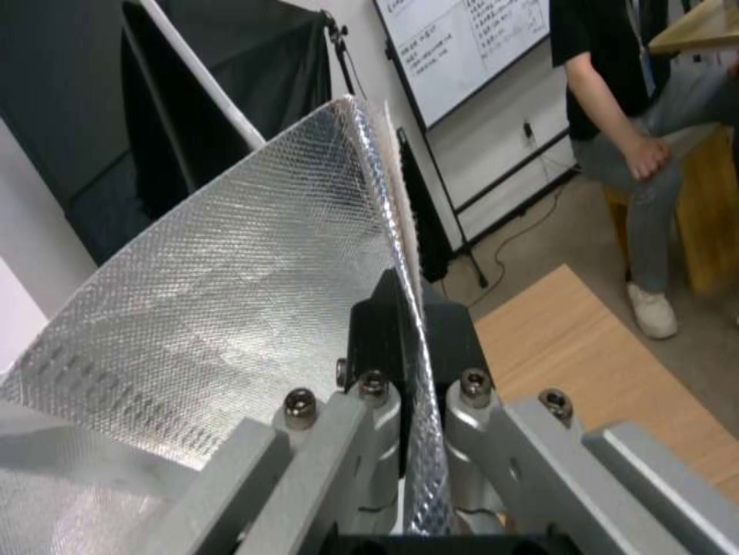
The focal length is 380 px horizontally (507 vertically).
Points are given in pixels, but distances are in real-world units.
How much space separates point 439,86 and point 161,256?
2204 mm

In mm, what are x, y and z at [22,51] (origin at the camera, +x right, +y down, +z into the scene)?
(-630, -308, 665)

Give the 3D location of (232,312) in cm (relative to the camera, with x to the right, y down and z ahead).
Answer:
(-6.1, 1.1, 16.2)

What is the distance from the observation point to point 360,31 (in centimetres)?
218.6

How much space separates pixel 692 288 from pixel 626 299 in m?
0.214

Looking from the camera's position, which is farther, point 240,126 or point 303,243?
point 240,126

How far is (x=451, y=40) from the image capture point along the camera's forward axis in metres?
2.070

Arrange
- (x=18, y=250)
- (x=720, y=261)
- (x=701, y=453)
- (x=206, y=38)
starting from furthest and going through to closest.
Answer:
1. (x=720, y=261)
2. (x=206, y=38)
3. (x=18, y=250)
4. (x=701, y=453)

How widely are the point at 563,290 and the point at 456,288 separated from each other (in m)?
1.872

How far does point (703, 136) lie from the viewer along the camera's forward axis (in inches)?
49.26

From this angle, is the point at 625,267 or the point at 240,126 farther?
the point at 625,267

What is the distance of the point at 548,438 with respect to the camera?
72 millimetres

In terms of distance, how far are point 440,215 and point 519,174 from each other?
0.575m

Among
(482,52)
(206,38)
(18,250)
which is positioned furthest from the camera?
(482,52)

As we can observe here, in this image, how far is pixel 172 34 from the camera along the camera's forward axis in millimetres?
982

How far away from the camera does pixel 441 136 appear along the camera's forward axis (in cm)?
252.5

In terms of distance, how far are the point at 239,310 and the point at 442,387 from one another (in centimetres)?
10.1

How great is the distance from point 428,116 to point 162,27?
4.978 ft

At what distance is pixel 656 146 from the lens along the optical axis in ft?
3.681

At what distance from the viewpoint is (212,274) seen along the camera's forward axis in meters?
0.155

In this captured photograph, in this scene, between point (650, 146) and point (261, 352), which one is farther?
point (650, 146)

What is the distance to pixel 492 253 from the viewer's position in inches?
98.43

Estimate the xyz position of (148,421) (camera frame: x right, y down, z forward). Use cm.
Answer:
(-9.9, 4.7, 16.3)
